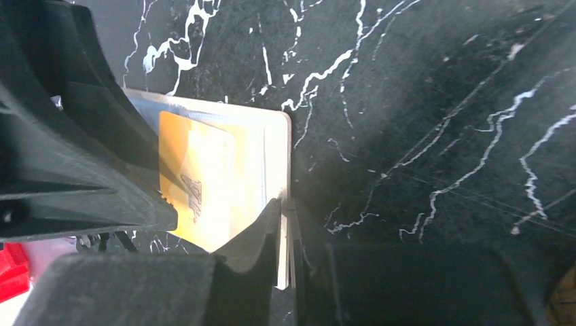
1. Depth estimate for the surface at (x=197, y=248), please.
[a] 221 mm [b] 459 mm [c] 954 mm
[a] 221 mm
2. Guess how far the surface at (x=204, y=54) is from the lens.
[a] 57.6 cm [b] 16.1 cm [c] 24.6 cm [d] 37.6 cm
[b] 16.1 cm
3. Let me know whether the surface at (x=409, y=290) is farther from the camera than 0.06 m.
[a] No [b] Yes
[a] No
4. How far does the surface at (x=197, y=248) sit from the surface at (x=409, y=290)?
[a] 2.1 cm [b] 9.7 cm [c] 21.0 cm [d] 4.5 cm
[c] 21.0 cm
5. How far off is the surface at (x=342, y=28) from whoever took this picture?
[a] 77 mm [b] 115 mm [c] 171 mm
[b] 115 mm
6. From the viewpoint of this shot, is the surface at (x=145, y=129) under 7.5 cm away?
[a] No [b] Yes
[a] No
